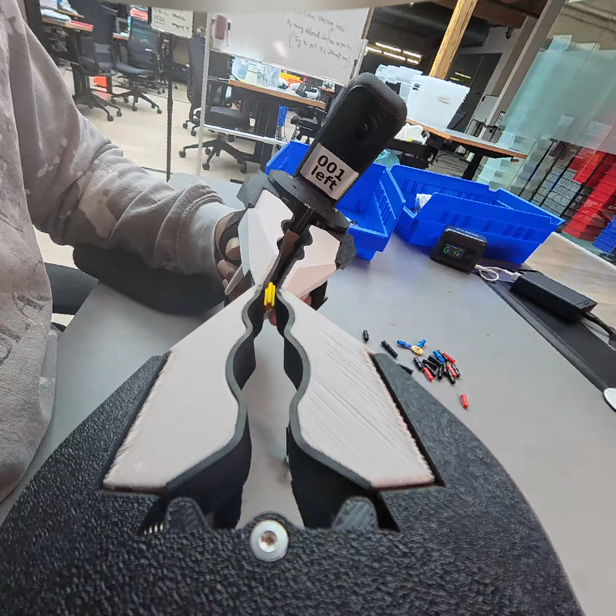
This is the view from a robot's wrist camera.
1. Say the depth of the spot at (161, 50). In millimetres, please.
4544 millimetres.
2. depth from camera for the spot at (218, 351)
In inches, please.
3.7 inches.
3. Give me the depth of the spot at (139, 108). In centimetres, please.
459.3 centimetres.
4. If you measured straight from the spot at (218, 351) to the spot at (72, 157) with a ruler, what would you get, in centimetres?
33.8 centimetres.
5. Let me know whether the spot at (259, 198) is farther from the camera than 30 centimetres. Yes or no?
No.
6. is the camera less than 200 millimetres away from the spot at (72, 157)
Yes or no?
No.
